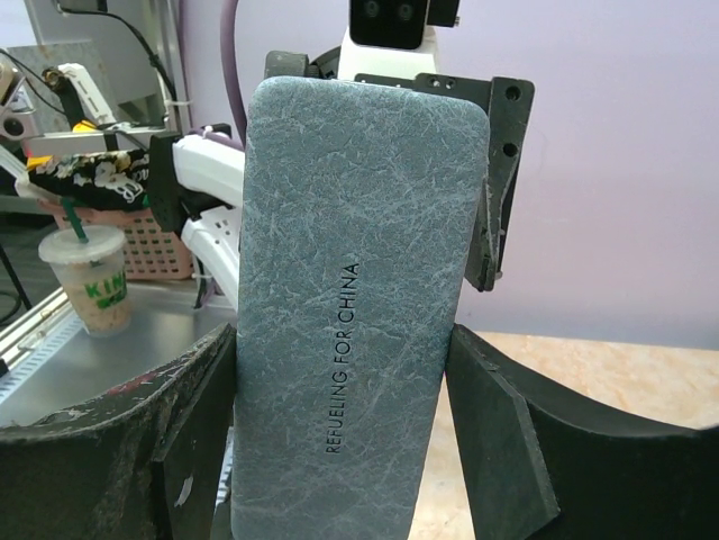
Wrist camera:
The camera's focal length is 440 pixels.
<question>Determine whether point column 604, row 384 is located at a distance greater than 13 inches from the camera.</question>
<answer>yes</answer>
<question>From where this photo was taken, how far away is point column 263, row 358? Roughly is fine. Spell it out.</question>
<answer>five inches</answer>
<question>what's the real distance point column 637, row 308 to point column 662, row 74
Roughly is fine. Spell it out.</question>
<answer>sixteen inches</answer>
<question>I want to know how far point column 637, row 308 is from the camera. Roughly is fine. Spell it out.</question>
<answer>thirty-one inches</answer>
<question>Looking at this photo, is point column 340, row 397 or point column 545, row 353 farther from where the picture was taken?</question>
<answer>point column 545, row 353</answer>
<question>At what distance from the camera does point column 310, row 20 appear? Roughly is fine. Spell it out.</question>
<answer>twenty-five inches</answer>
